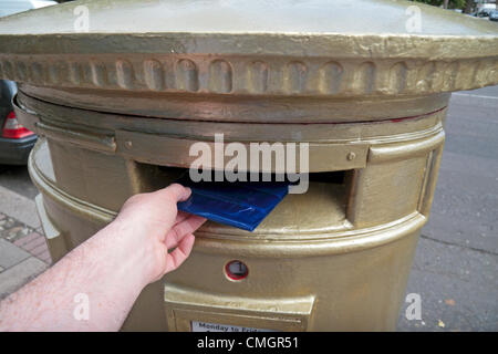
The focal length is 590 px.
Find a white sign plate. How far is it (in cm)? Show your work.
Position in the image: (221, 328)
Opposite edges: (192, 325), (275, 331)
Apparent size = √((275 − 192)² + (331 − 325)²) = 83 px
Actual size ≈ 10.2 cm
Distance = focal length × actual size ÷ apparent size = 590 × 10.2 ÷ 83 = 72.5 cm
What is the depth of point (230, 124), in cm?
59.5
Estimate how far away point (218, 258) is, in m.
0.670
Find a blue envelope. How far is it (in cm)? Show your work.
Position in the image: (234, 200)
Opposite edges: (178, 202), (280, 200)
Apparent size = √((280 − 178)² + (202 − 200)²) = 102 px
Actual size ≈ 11.4 cm
Distance = focal length × actual size ÷ apparent size = 590 × 11.4 ÷ 102 = 65.9 cm
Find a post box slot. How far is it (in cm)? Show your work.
Position in the image: (287, 211)
Opposite edges: (141, 185), (344, 209)
Apparent size = √((344 − 141)² + (209 − 185)²) = 204 px
Actual size ≈ 24.0 cm
Distance = focal length × actual size ÷ apparent size = 590 × 24.0 ÷ 204 = 69.4 cm
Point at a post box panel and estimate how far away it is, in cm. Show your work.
Position in the image: (235, 311)
Opposite edges: (165, 308), (311, 315)
Apparent size = √((311 − 165)² + (315 − 308)²) = 146 px
Actual size ≈ 17.1 cm
Distance = focal length × actual size ÷ apparent size = 590 × 17.1 ÷ 146 = 69.1 cm
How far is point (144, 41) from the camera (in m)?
0.530
